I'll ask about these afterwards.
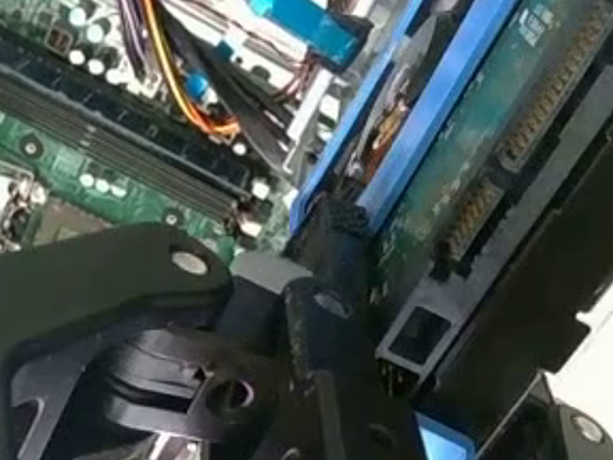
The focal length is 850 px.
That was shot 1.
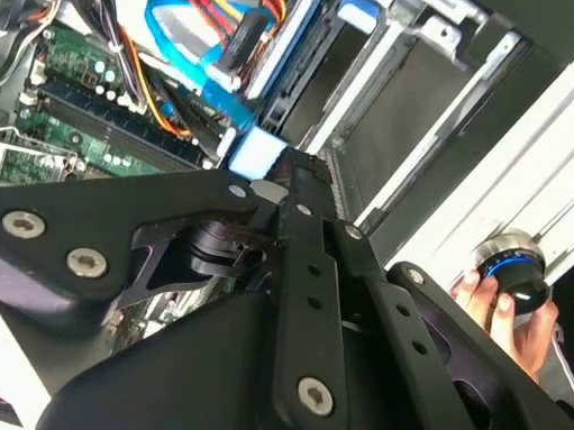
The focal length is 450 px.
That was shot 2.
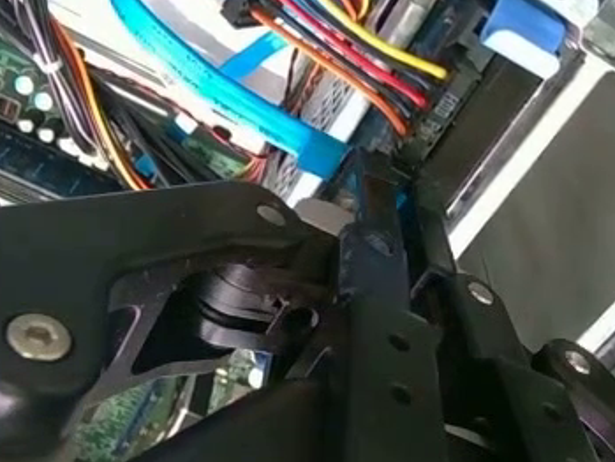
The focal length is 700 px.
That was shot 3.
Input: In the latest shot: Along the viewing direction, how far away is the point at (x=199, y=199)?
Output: 10.5cm
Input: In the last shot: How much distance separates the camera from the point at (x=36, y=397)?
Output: 6.5cm
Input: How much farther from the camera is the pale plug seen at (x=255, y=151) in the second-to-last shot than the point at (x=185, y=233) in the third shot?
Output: 12.3cm
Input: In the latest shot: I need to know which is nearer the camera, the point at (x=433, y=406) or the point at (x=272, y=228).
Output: the point at (x=433, y=406)
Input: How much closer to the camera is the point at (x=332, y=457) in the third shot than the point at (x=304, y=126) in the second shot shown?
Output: 14.8cm
